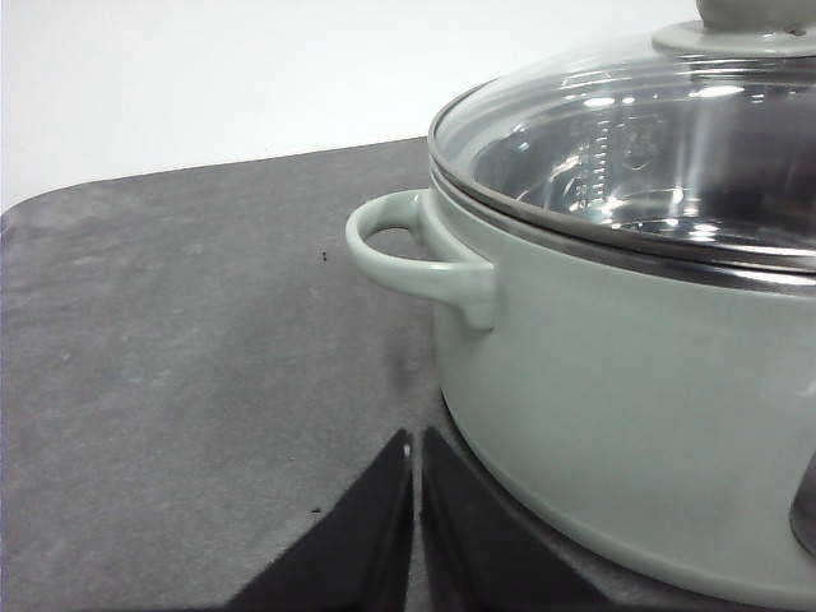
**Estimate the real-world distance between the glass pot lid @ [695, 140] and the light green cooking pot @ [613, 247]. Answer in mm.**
222 mm

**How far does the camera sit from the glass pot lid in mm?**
326 mm

